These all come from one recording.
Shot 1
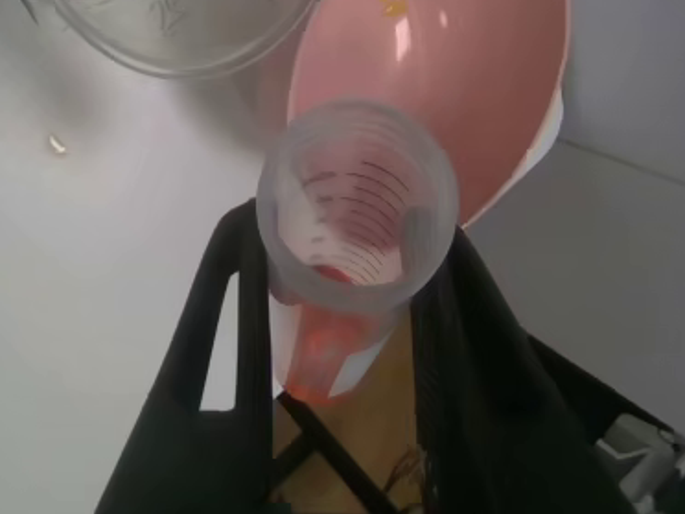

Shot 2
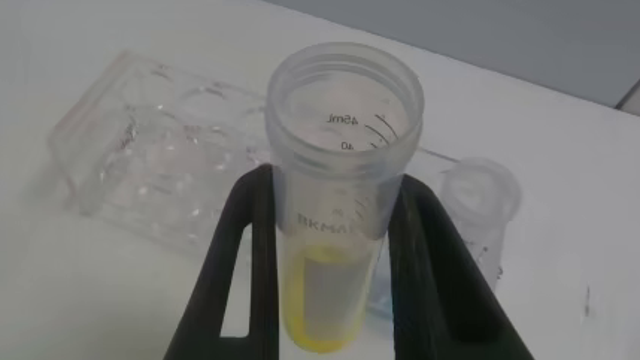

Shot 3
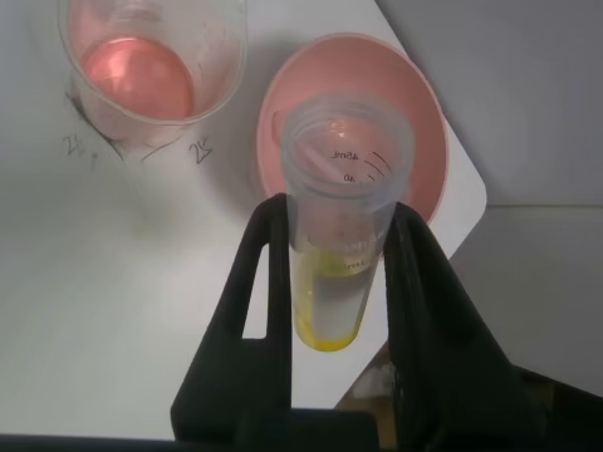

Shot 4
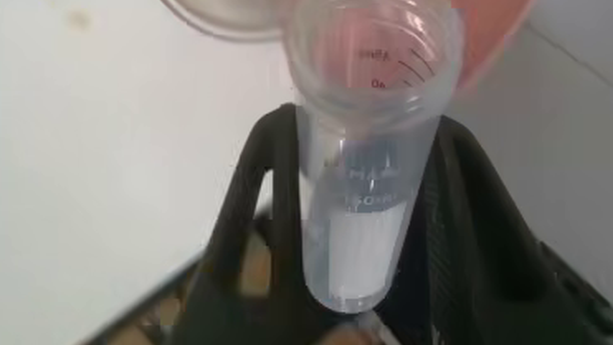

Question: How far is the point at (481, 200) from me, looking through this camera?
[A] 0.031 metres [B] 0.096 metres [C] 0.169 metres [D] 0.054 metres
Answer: [B]

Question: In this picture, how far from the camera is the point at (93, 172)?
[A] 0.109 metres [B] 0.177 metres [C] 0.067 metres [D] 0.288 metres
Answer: [D]

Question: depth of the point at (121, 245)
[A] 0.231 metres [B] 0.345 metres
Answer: [B]

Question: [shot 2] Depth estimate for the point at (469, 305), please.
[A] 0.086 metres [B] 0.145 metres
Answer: [A]

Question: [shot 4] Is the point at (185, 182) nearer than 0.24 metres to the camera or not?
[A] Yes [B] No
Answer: [B]

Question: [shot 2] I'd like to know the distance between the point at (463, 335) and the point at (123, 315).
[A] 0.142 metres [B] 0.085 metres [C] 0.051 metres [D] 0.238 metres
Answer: [D]

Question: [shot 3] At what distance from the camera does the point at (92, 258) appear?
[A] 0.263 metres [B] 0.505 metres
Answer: [A]

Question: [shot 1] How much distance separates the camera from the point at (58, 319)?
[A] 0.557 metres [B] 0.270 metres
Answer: [B]

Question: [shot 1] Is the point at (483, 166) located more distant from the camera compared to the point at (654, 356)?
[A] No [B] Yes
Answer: [A]

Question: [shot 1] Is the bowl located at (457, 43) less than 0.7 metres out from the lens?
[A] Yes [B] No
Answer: [A]

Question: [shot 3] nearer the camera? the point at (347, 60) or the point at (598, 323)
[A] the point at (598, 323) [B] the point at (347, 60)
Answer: [B]

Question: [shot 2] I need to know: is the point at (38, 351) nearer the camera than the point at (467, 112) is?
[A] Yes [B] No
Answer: [A]

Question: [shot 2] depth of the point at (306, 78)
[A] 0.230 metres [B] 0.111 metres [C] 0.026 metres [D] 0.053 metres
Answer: [B]

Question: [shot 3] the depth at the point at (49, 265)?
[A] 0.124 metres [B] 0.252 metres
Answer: [B]

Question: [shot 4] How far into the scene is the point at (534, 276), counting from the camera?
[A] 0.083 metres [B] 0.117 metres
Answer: [A]

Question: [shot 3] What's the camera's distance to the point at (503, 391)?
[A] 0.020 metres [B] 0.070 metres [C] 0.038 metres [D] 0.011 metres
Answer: [B]

